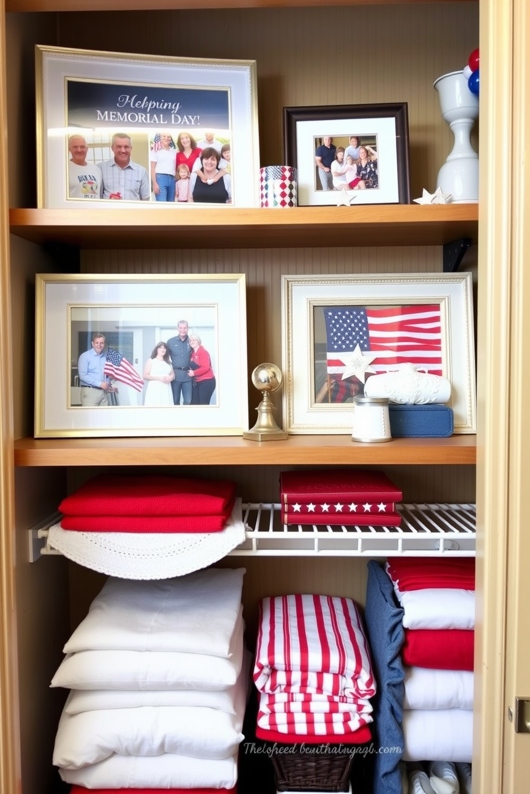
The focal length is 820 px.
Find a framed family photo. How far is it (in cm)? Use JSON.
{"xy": [145, 130], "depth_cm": 161.5}
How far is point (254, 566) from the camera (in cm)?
179.8
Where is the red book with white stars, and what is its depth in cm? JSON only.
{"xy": [338, 497], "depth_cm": 154.2}
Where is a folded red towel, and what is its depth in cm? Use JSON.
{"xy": [148, 496], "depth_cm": 152.8}
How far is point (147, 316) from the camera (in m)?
1.615
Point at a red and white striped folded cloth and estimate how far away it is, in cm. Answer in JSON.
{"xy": [312, 647], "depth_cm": 155.1}
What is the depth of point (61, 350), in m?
1.591
